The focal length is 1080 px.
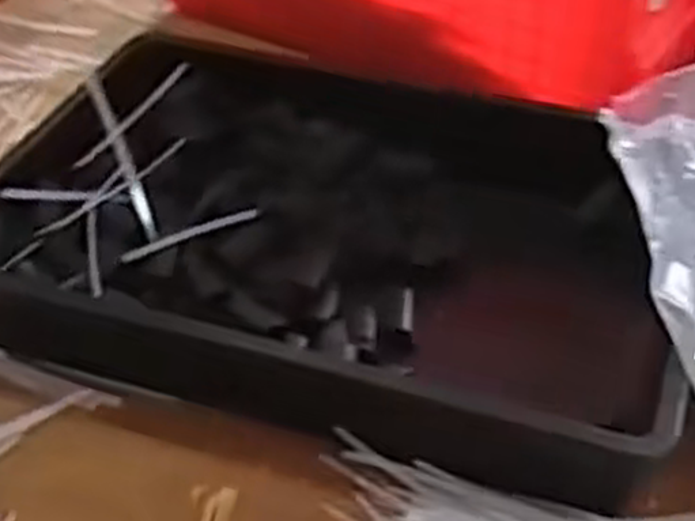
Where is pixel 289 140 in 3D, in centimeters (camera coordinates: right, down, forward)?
(-3.4, -7.0, 63.9)

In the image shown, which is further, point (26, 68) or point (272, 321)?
point (26, 68)

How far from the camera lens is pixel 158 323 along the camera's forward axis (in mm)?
527

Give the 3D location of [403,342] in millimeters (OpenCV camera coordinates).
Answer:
(29, 42, 554)

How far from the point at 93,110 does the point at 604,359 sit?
31.9 cm

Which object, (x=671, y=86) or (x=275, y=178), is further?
(x=275, y=178)

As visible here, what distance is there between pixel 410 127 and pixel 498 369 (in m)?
0.184

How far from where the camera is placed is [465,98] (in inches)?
26.99

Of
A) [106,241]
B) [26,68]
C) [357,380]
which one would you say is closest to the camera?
[357,380]

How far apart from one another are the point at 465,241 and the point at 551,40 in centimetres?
15.2

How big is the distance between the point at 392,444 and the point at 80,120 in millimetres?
271

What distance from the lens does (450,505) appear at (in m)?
0.473

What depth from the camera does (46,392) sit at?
53.6 centimetres

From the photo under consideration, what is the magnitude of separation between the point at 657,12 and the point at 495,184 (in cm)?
14.6

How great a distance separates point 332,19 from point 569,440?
420 mm

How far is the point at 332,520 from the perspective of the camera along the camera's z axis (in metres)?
0.477

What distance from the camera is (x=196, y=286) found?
1.809ft

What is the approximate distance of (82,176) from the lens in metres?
0.613

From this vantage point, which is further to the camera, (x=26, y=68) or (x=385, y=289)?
(x=26, y=68)

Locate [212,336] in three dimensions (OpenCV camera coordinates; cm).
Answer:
(-6.5, 3.7, 52.4)

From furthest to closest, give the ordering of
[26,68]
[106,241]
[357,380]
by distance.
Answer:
[26,68] > [106,241] > [357,380]

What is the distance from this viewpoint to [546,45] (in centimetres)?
66.7

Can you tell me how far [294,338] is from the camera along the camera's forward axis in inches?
21.30
